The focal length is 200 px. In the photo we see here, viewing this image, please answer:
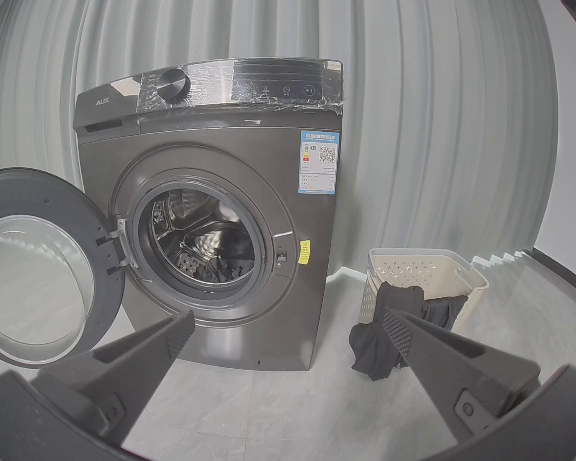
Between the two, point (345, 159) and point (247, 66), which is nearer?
point (247, 66)

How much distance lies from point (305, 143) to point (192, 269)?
59.0 centimetres

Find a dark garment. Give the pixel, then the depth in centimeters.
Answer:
[219,270], 67.3 centimeters

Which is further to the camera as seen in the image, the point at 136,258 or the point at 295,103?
the point at 136,258

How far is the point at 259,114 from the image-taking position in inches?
12.11

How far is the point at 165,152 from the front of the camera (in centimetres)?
34.0

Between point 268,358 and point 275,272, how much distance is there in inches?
13.15

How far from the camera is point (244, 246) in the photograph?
78.8cm

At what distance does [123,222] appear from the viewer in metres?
0.405

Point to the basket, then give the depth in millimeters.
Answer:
[425,270], 730 millimeters

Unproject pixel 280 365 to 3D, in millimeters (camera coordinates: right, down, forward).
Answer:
(-21, 444, 600)

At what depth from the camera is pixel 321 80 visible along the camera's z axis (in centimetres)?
28.5

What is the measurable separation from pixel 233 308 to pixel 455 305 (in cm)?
62.1

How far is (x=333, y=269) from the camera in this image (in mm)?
1131

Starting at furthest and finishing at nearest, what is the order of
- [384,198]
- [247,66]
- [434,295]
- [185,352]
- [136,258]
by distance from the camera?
[384,198] → [434,295] → [185,352] → [136,258] → [247,66]

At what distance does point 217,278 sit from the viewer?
64.4 cm

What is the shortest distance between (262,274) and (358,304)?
0.684 metres

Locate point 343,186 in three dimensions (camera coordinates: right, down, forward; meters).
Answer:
(0.259, -0.205, 0.912)

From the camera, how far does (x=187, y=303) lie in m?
0.494
